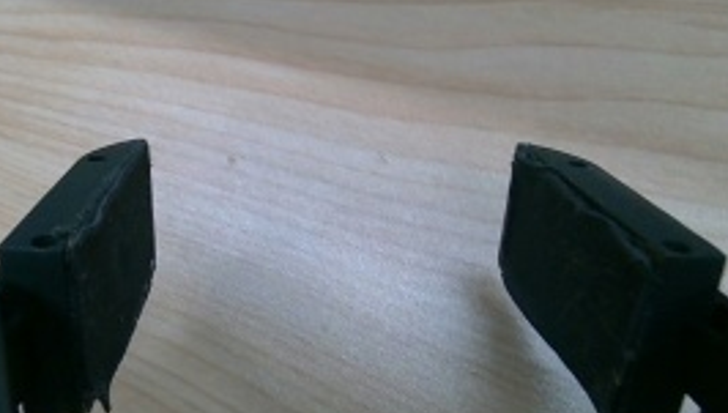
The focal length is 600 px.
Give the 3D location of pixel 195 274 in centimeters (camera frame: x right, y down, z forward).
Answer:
(-3.4, 1.4, 11.8)

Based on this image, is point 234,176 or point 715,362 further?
point 234,176

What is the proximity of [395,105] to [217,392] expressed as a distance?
7.4cm

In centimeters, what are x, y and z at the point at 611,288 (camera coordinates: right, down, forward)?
(3.0, 1.0, 7.8)

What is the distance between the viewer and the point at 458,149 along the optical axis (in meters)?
0.134

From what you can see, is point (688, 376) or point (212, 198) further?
point (212, 198)

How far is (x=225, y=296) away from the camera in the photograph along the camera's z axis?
0.116m

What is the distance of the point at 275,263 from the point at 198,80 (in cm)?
5.4

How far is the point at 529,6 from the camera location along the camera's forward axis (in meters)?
0.155

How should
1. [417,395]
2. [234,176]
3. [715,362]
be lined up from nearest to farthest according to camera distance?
[715,362], [417,395], [234,176]

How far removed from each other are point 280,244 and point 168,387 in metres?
0.035

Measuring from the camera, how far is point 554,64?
0.478ft

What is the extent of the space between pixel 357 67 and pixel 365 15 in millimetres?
18

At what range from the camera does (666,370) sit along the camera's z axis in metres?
0.076

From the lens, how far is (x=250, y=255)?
12.0cm

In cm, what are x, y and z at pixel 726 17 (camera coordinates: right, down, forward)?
(8.7, -4.6, 15.3)

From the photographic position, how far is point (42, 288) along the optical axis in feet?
0.214

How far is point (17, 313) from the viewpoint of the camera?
66 mm

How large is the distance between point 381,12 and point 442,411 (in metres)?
0.098

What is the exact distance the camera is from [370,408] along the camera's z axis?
0.107 metres

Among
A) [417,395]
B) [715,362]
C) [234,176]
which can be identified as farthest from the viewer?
[234,176]

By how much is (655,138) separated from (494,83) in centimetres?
3.5
